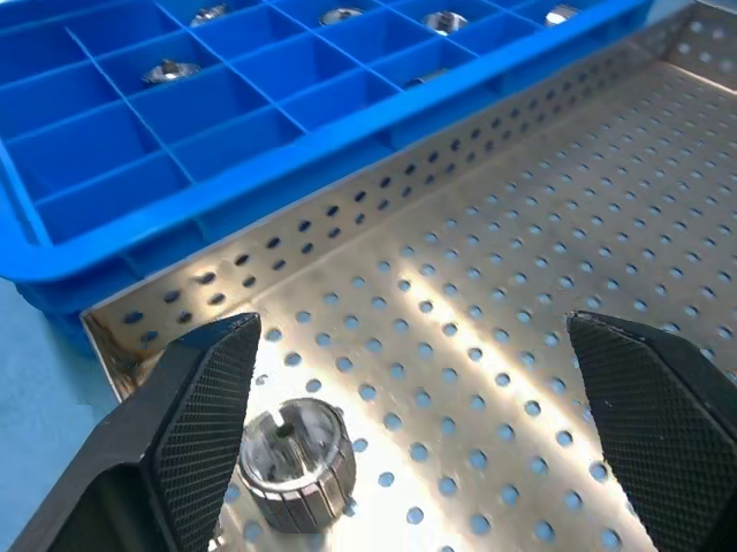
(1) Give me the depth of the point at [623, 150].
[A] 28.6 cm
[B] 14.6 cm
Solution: A
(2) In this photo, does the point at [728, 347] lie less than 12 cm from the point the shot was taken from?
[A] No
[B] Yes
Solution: A
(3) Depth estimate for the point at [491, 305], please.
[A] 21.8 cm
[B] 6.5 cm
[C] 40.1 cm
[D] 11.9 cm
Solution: A
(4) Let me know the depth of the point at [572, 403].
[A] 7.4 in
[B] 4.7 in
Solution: A
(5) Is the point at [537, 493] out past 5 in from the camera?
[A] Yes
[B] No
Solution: A
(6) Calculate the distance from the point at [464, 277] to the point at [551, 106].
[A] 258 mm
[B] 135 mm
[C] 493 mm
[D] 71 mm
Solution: B
